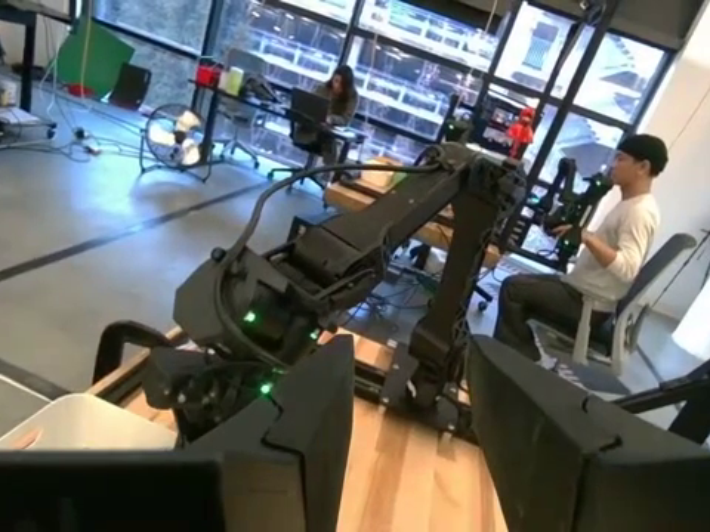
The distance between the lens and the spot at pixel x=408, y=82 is 4.30m.
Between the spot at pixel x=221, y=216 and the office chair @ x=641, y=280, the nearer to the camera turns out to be the office chair @ x=641, y=280.
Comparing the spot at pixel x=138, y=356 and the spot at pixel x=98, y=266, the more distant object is the spot at pixel x=98, y=266.
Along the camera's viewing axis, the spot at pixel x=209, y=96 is 4.14m out.
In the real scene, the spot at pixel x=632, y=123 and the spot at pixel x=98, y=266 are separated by 4.29m, point to point.
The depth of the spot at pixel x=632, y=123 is 4.13m.
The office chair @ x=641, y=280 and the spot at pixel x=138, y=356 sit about 2.14m from each other.
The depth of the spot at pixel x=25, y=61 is 3.69m.
